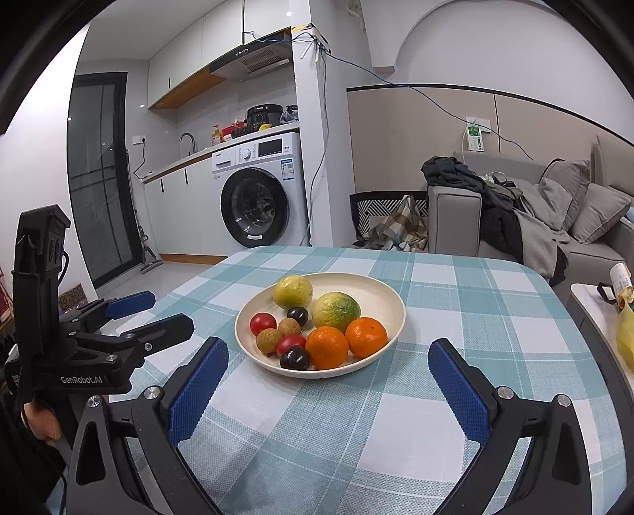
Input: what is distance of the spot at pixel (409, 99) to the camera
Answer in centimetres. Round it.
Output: 122
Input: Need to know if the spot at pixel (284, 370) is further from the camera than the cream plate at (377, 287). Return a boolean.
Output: false
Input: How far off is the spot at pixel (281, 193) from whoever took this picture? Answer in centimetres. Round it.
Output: 119
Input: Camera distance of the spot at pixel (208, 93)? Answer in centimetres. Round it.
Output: 162
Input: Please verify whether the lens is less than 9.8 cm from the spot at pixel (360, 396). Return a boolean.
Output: false
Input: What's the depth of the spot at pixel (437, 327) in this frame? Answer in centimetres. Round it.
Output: 26
